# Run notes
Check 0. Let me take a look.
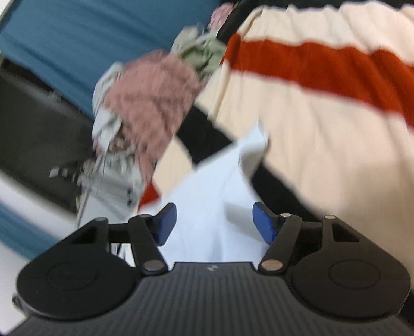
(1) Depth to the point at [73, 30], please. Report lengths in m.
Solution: 1.01 m
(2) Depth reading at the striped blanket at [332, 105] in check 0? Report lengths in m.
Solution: 0.17 m
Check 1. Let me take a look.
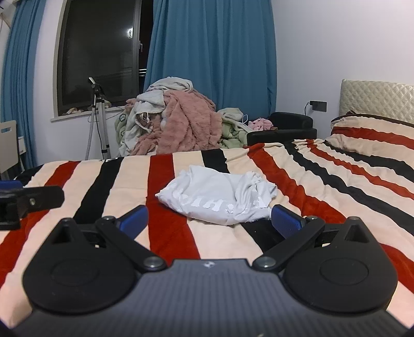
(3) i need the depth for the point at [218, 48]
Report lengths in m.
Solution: 1.70 m
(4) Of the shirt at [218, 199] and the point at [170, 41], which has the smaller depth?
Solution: The shirt at [218, 199]
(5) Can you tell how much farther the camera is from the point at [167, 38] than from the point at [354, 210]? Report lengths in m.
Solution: 1.14 m
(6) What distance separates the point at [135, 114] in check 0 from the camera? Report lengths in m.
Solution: 0.88 m
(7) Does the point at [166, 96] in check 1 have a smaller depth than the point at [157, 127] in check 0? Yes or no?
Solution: No
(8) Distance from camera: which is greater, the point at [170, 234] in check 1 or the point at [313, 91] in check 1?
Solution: The point at [313, 91] in check 1
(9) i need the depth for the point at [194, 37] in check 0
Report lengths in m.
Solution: 1.10 m
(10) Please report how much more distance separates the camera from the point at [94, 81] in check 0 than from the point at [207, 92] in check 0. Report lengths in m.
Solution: 0.80 m
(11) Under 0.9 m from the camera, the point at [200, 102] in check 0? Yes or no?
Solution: Yes
